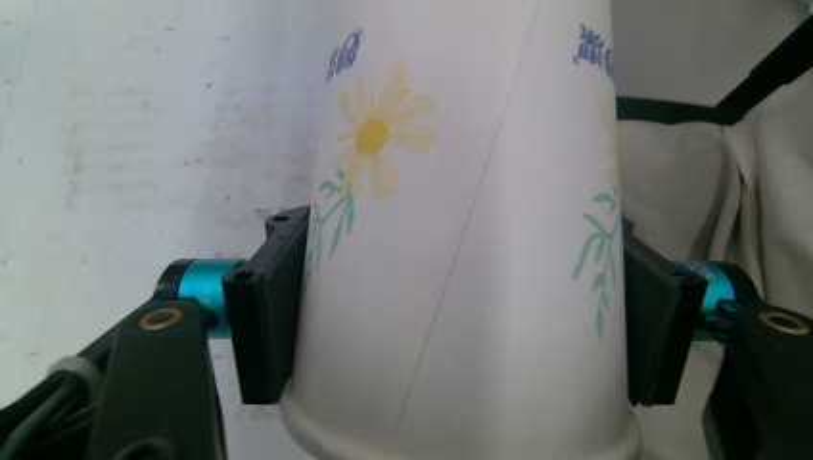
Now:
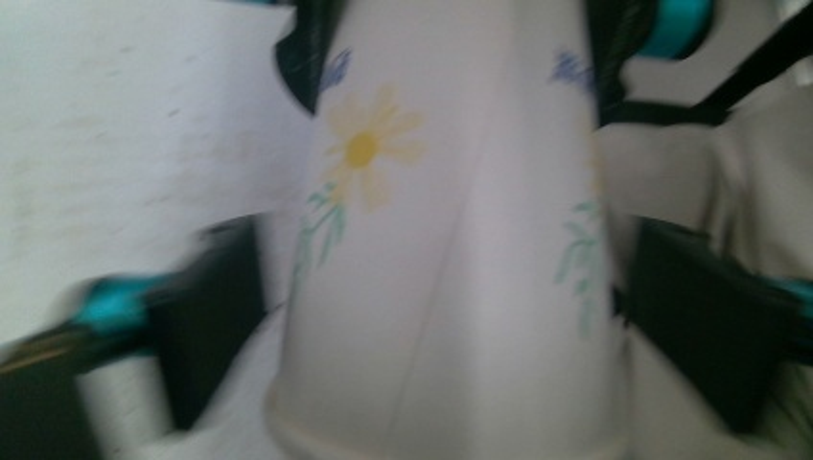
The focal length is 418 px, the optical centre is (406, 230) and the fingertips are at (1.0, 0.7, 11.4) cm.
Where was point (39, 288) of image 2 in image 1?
[87, 235]
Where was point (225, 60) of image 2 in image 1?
[257, 40]
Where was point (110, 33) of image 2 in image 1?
[155, 15]
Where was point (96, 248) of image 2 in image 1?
[137, 202]
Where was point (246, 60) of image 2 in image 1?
[276, 40]
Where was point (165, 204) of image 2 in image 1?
[200, 164]
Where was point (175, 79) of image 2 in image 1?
[211, 56]
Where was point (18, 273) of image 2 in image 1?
[70, 221]
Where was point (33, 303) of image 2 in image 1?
[80, 248]
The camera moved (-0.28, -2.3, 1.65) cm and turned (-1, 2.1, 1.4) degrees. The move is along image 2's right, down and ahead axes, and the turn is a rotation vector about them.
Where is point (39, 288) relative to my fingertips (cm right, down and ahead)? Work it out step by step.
In image 1: (87, 235)
Lens distortion: small
Without the rotation = (87, 235) rotated by (1, -2.1, -1.4) degrees = (62, 236)
Shift in y = 236 − 288 = -52 px
Pixels from centre = 236 − 230 = 6 px
Depth = (focal length × move down − pixels from centre × move ahead) ÷ shift = (418 × (-2.3) − 6 × 1.65) ÷ (-52) = (-961.4 − 9.9) ÷ (-52) = -971.3 ÷ (-52) = 18.7 cm
Right of the camera ≈ -16.6 cm
Down from the camera ≈ 2.6 cm
Offset = (right, down, depth) − fingertips = (-16.6, 2.6, 18.7) − (1.0, 0.7, 11.4) = (-17.6, 1.9, 7.3) cm
Between the fingers? no
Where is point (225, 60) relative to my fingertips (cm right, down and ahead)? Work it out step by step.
In image 1: (257, 40)
Lens distortion: small
Without the rotation = (257, 40) rotated by (1, -2.1, -1.4) degrees = (233, 32)
Shift in y = 32 − 60 = -28 px
Pixels from centre = 32 − 230 = -198 px
Depth = (focal length × move down − pixels from centre × move ahead) ÷ shift = (418 × (-2.3) − (-198) × 1.65) ÷ (-28) = (-961.4 − (-326.7)) ÷ (-28) = -634.7 ÷ (-28) = 22.7 cm
Right of the camera ≈ -9.9 cm
Down from the camera ≈ -9.3 cm
Offset = (right, down, depth) − fingertips = (-9.9, -9.3, 22.7) − (1.0, 0.7, 11.4) = (-10.9, -10.0, 11.3) cm
Between the fingers? no
